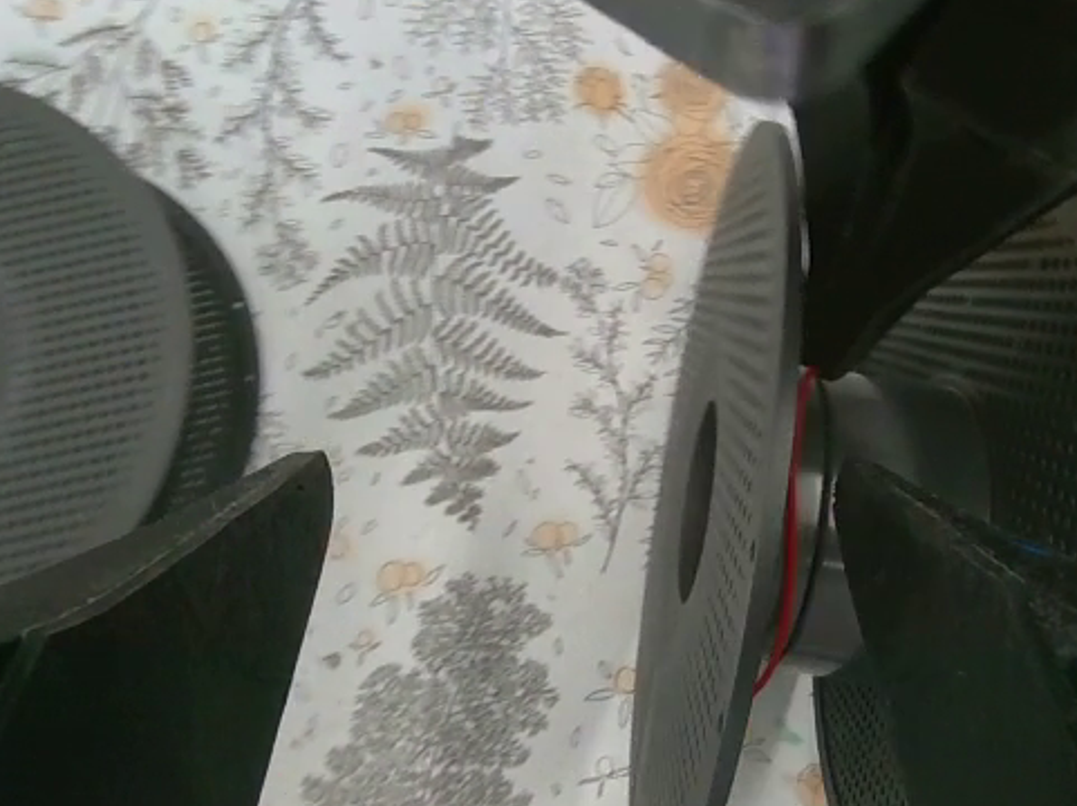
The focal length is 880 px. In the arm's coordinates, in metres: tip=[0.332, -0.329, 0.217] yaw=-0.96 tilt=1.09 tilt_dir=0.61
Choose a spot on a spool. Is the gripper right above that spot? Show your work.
Spool: pixel (1015, 397)
Where the gripper would land: (589, 524)
Offset right in the image ~ 0.098 m
Offset up in the image ~ 0.023 m
Image right, in the arm's axes = (cos(yaw), sin(yaw)) = (cos(-0.96), sin(-0.96)) = (0.574, -0.819)
Image up, in the arm's axes = (-sin(yaw), cos(yaw)) = (0.819, 0.574)
Move = offset right * image right + offset up * image up = 0.098 * (0.574, -0.819) + 0.023 * (0.819, 0.574) = (0.075, -0.067) m
Target = tip + move = (0.332, -0.329) + (0.075, -0.067) = (0.407, -0.396) m
Length of the move = sqrt(0.075**2 + (-0.067)**2) = 0.101 m
Lined up (within 0.02 m)? 0.101 >= 0.02, so no
